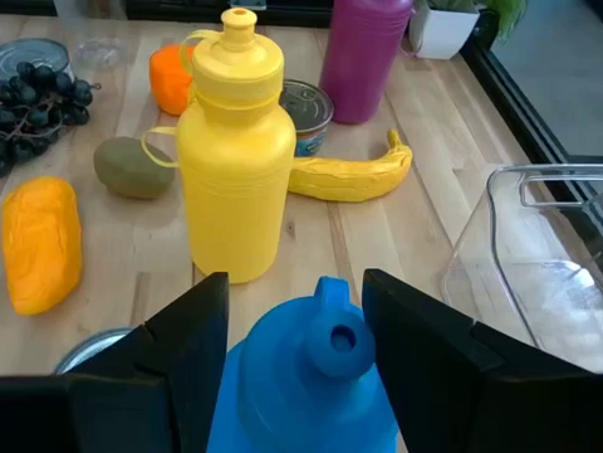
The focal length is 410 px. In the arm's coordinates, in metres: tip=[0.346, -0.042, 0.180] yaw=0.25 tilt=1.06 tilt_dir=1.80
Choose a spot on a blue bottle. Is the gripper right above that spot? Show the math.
Blue bottle: at (302, 398)
Going straight down, the gripper lands at: (299, 316)
Offset right in the picture ≈ -0.001 m
Offset up in the picture ≈ -0.023 m
Picture right, in the arm's axes = (cos(yaw), sin(yaw)) = (cos(0.25), sin(0.25)) = (0.969, 0.247)
Picture up, in the arm's axes = (-sin(yaw), cos(yaw)) = (-0.247, 0.969)
Move = offset right · picture right + offset up · picture up = -0.001 · (0.969, 0.247) + (-0.023) · (-0.247, 0.969) = (0.005, -0.023) m
Target = tip + move = (0.346, -0.042) + (0.005, -0.023) = (0.351, -0.065) m
Distance to move = √(0.005² + (-0.023)²) = 0.024 m
Lined up (within 0.02 m)? 0.024 ≥ 0.02, so no
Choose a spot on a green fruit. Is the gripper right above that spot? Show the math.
Green fruit: at (135, 178)
Going straight down, the gripper lands at: (299, 316)
Offset right in the picture ≈ -0.117 m
Offset up in the picture ≈ 0.194 m
Picture right, in the arm's axes = (cos(yaw), sin(yaw)) = (cos(0.25), sin(0.25)) = (0.969, 0.247)
Picture up, in the arm's axes = (-sin(yaw), cos(yaw)) = (-0.247, 0.969)
Move = offset right · picture right + offset up · picture up = -0.117 · (0.969, 0.247) + 0.194 · (-0.247, 0.969) = (-0.161, 0.159) m
Target = tip + move = (0.346, -0.042) + (-0.161, 0.159) = (0.185, 0.117) m
Distance to move = √((-0.161)² + 0.159²) = 0.226 m
Lined up (within 0.02 m)? 0.226 ≥ 0.02, so no
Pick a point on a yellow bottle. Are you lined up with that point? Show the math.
Yellow bottle: at (235, 132)
Going straight down, the gripper lands at: (299, 316)
Offset right in the picture ≈ -0.026 m
Offset up in the picture ≈ 0.124 m
Picture right, in the arm's axes = (cos(yaw), sin(yaw)) = (cos(0.25), sin(0.25)) = (0.969, 0.247)
Picture up, in the arm's axes = (-sin(yaw), cos(yaw)) = (-0.247, 0.969)
Move = offset right · picture right + offset up · picture up = -0.026 · (0.969, 0.247) + 0.124 · (-0.247, 0.969) = (-0.056, 0.114) m
Target = tip + move = (0.346, -0.042) + (-0.056, 0.114) = (0.290, 0.072) m
Distance to move = √((-0.056)² + 0.114²) = 0.127 m
Lined up (within 0.02 m)? 0.127 ≥ 0.02, so no
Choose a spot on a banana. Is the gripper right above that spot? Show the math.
Banana: at (336, 180)
Going straight down, the gripper lands at: (299, 316)
Offset right in the picture ≈ 0.057 m
Offset up in the picture ≈ 0.210 m
Picture right, in the arm's axes = (cos(yaw), sin(yaw)) = (cos(0.25), sin(0.25)) = (0.969, 0.247)
Picture up, in the arm's axes = (-sin(yaw), cos(yaw)) = (-0.247, 0.969)
Move = offset right · picture right + offset up · picture up = 0.057 · (0.969, 0.247) + 0.210 · (-0.247, 0.969) = (0.003, 0.218) m
Target = tip + move = (0.346, -0.042) + (0.003, 0.218) = (0.349, 0.176) m
Distance to move = √(0.003² + 0.218²) = 0.218 m
Lined up (within 0.02 m)? 0.218 ≥ 0.02, so no
